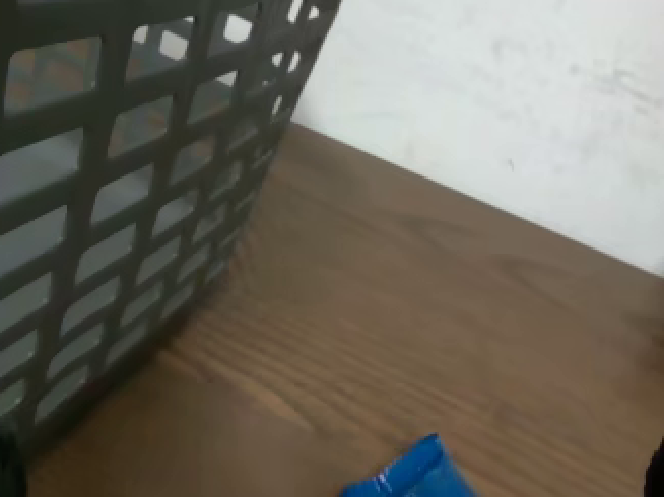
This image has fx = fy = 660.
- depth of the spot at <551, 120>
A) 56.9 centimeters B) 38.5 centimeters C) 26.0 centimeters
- A
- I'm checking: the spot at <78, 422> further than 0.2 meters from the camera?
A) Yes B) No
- A
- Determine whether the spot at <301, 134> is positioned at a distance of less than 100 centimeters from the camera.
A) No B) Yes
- B
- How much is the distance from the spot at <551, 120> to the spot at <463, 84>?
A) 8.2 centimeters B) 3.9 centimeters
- A
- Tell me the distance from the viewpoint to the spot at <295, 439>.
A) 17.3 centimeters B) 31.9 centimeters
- B
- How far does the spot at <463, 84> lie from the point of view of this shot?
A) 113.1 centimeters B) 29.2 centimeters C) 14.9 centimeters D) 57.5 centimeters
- D
